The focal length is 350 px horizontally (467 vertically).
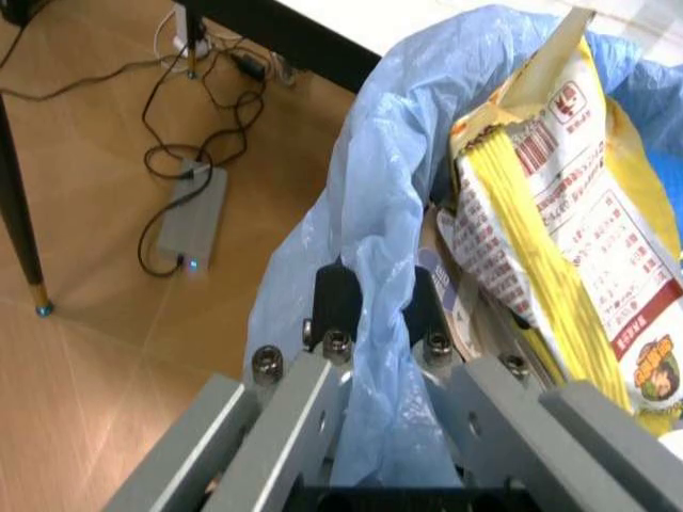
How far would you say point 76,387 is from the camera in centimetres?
78.0

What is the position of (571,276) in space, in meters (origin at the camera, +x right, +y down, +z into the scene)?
(0.064, 0.004, 0.095)

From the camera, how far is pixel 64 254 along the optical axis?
88.8 cm

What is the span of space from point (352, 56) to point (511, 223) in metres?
0.22

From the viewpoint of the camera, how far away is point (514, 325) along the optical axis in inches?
4.28

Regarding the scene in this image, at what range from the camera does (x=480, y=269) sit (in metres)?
0.11

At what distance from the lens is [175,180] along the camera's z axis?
1.07 meters

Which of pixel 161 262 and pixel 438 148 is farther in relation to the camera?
pixel 161 262

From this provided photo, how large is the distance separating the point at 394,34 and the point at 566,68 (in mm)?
191

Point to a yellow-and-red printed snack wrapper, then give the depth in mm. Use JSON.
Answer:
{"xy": [560, 223], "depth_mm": 102}

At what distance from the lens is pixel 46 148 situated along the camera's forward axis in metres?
0.99

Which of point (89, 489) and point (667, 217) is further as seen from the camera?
point (89, 489)

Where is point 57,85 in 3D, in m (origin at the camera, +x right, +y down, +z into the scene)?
(-0.888, -0.402, 1.081)

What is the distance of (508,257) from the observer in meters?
0.10

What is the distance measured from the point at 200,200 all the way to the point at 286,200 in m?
0.28

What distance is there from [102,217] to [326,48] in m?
0.93

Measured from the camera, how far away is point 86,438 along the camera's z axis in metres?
0.75

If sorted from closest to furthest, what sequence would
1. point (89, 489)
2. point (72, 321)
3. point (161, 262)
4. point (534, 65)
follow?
point (534, 65) → point (89, 489) → point (72, 321) → point (161, 262)
